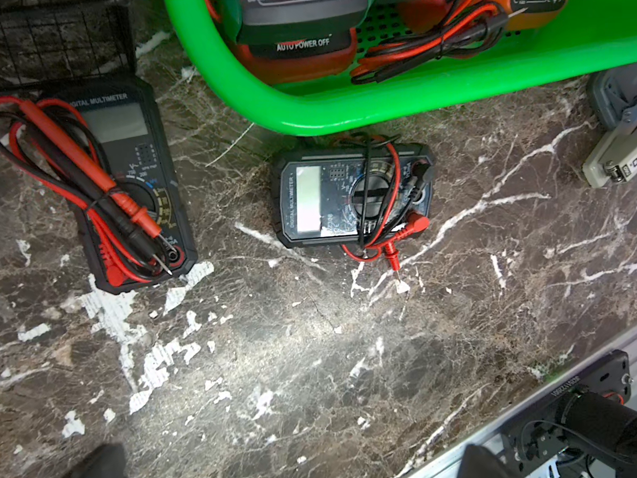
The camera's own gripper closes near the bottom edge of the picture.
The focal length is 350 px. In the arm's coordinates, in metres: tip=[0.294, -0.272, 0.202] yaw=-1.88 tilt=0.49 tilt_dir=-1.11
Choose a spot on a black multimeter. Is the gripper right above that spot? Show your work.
Black multimeter: pixel (132, 184)
Where the gripper would land: (203, 302)
Offset right in the picture ≈ -0.044 m
Offset up in the picture ≈ 0.079 m
Picture right, in the arm's axes = (cos(yaw), sin(yaw)) = (cos(-1.88), sin(-1.88)) = (-0.304, -0.953)
Picture up, in the arm's axes = (-sin(yaw), cos(yaw)) = (0.953, -0.304)
Move = offset right * picture right + offset up * picture up = -0.044 * (-0.304, -0.953) + 0.079 * (0.953, -0.304) = (0.089, 0.018) m
Goal = tip + move = (0.294, -0.272) + (0.089, 0.018) = (0.383, -0.254) m
Length of the move = sqrt(0.089^2 + 0.018^2) = 0.091 m
Lined up (within 0.02 m)? 0.091 >= 0.02, so no
